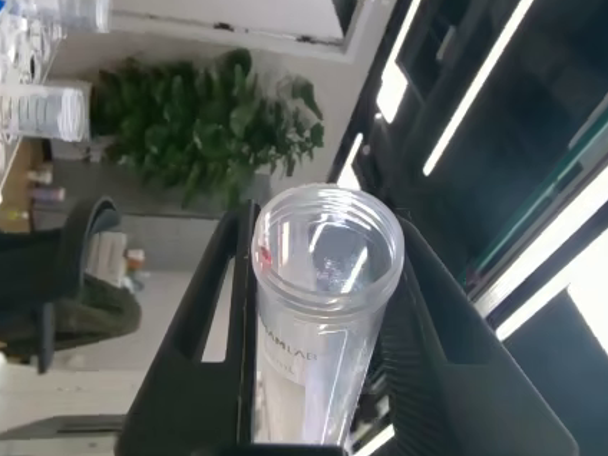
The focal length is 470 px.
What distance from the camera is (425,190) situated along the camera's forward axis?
375.5 centimetres

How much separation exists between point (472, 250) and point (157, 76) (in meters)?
2.394

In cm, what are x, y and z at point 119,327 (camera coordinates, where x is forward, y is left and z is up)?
(237.6, 96.9, -52.4)

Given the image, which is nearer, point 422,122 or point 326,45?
point 326,45

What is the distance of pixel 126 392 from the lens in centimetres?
172.8

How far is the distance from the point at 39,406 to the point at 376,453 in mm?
3767

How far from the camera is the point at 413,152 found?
3807mm

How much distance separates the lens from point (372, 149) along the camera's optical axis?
407.6 cm

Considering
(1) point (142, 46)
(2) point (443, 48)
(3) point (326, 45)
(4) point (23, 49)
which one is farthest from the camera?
(2) point (443, 48)

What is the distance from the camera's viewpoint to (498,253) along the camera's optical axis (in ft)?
9.532

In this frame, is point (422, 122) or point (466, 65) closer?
point (466, 65)

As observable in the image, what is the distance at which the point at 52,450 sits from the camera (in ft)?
5.500

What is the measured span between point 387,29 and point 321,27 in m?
0.442

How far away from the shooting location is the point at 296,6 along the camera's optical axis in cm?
269.1

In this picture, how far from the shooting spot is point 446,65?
11.478 ft

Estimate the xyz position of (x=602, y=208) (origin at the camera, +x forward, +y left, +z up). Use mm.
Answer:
(2412, -1502, 95)

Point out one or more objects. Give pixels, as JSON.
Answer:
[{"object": "tube", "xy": [317, 311]}]

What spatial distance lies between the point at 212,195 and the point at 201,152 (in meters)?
0.424
